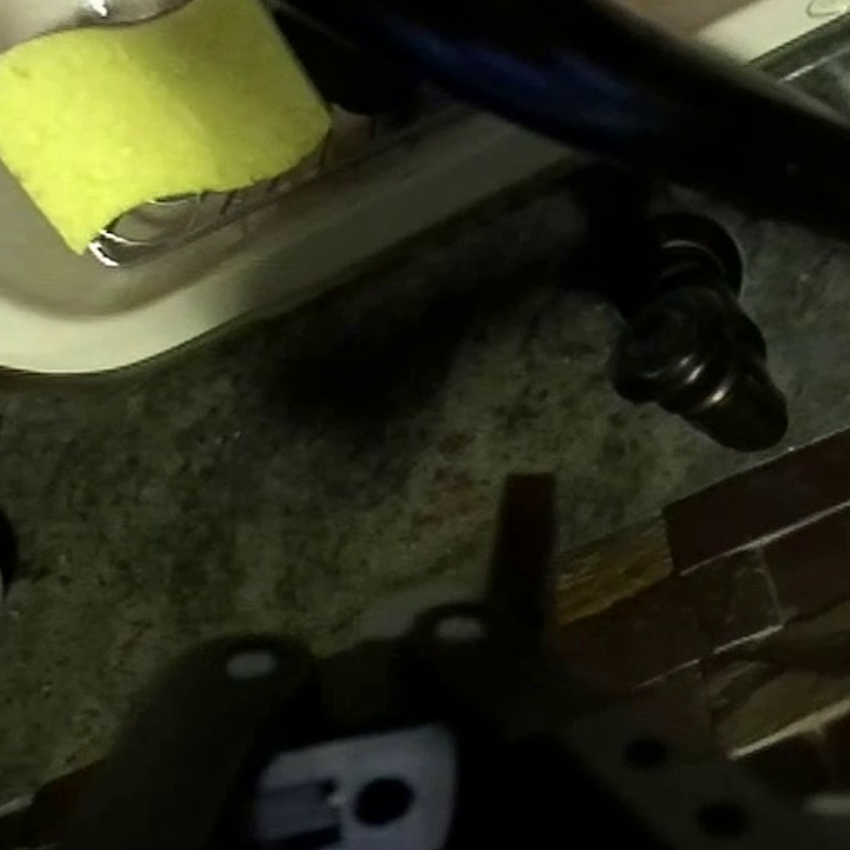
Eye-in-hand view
Would a 50 mm slot accommodate the yellow sponge widthwise? Reply YES or NO.
NO
Determine the length of the yellow sponge. A rough figure will do.
115 mm
Please report the distance between the lens and the yellow sponge. A rough figure will do.
456 mm
